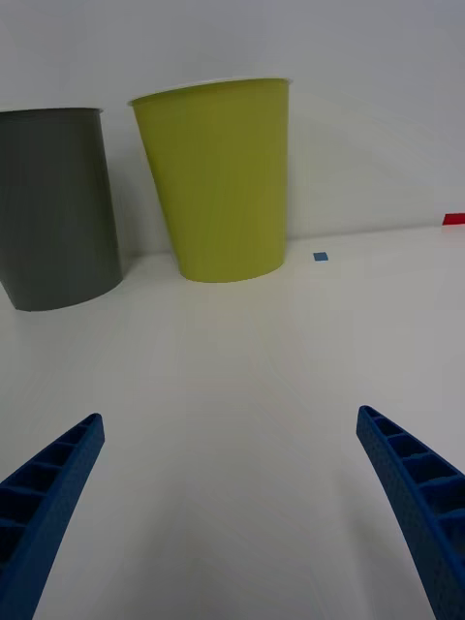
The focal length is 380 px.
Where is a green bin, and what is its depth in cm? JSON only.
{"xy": [218, 184], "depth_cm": 44.4}
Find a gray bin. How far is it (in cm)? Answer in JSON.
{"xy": [53, 208], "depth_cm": 44.4}
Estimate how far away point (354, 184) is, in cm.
60.5
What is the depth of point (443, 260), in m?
0.484
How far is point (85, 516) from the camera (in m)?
0.204
